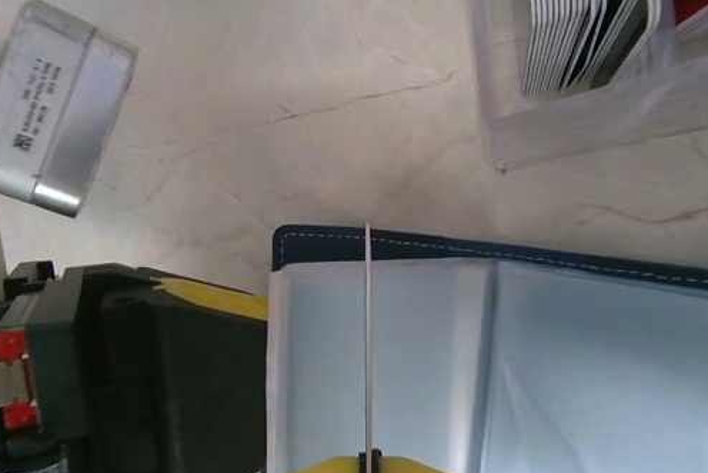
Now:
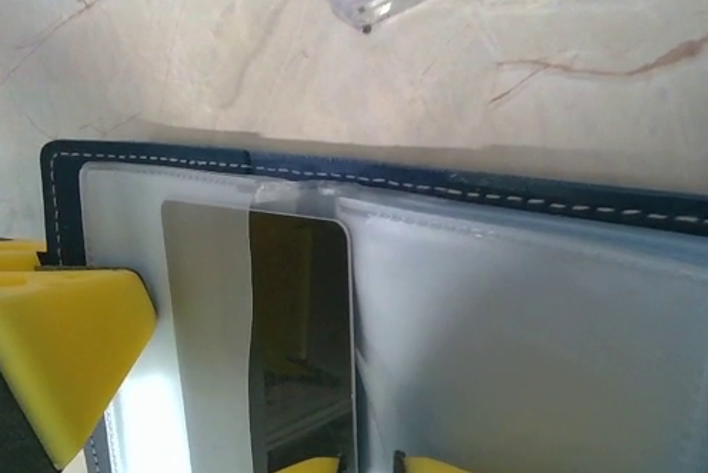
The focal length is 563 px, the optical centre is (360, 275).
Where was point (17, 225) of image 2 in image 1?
[181, 251]
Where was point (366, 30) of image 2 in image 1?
[502, 172]
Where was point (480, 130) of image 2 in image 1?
[567, 239]
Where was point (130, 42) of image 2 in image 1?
[323, 145]
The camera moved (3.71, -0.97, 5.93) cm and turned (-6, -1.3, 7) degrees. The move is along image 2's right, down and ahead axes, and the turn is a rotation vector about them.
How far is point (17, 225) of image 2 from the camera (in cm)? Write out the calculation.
Same point in image 1: (181, 251)
Lens distortion: small
With the camera's turn undone = (181, 251) rotated by (6, 1.3, -7) degrees = (188, 213)
Disparity in x = 188 − 17 = 171 px
Pixels from centre = 188 − 360 = -172 px
Depth = (focal length × move right − pixels from centre × move ahead) / disparity = (563 × 3.71 − (-172) × 5.93) / 171 = (2088.73 − (-1019.96)) / 171 = 3108.69 / 171 = 18.2 cm
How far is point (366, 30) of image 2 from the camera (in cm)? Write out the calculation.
Same point in image 1: (502, 172)
Lens distortion: small
With the camera's turn undone = (502, 172) rotated by (6, 1.3, -7) degrees = (502, 91)
Disparity in x = 502 − 366 = 136 px
Pixels from centre = 502 − 360 = 142 px
Depth = (focal length × move right − pixels from centre × move ahead) / disparity = (563 × 3.71 − 142 × 5.93) / 136 = (2088.73 − 842.06) / 136 = 1246.67 / 136 = 9.2 cm
